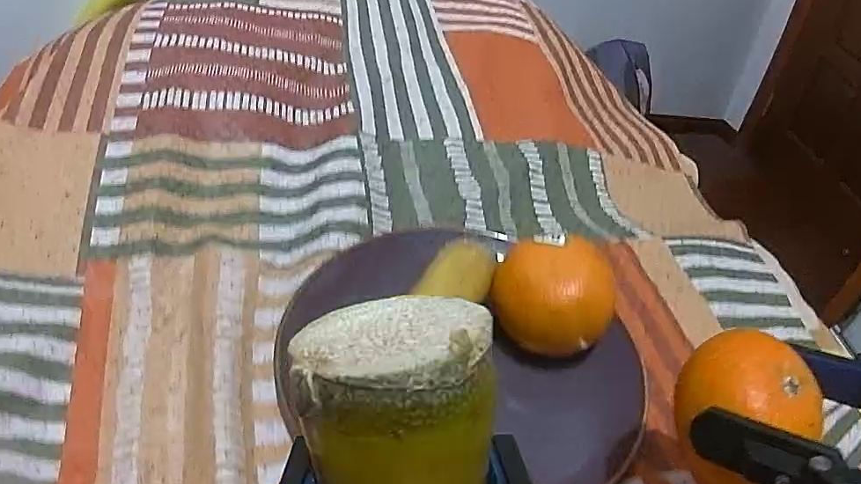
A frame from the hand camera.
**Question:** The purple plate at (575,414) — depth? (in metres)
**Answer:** 0.261 m.

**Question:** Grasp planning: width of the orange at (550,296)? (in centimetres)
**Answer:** 6.6 cm.

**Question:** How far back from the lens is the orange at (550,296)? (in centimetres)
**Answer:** 26.3 cm.

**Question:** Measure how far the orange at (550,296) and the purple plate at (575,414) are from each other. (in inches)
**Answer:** 2.4 in.

